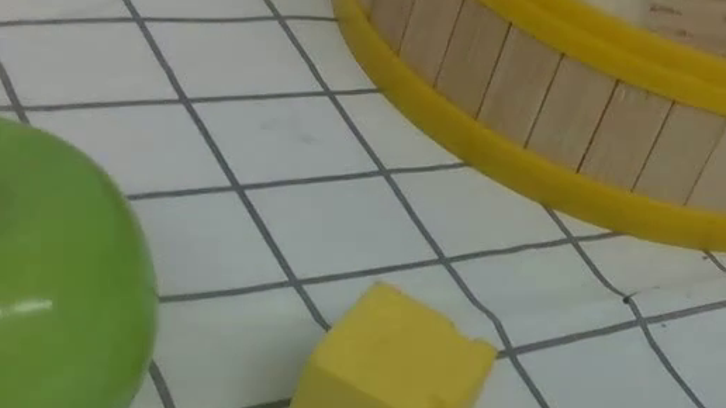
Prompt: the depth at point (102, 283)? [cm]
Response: About 24.9 centimetres

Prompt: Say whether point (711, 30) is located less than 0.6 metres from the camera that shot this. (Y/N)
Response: Y

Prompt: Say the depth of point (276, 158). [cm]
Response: About 39.0 centimetres

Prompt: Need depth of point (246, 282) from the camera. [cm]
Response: About 34.7 centimetres

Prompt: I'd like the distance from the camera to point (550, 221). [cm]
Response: About 40.2 centimetres

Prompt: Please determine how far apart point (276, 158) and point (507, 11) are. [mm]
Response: About 81 millimetres

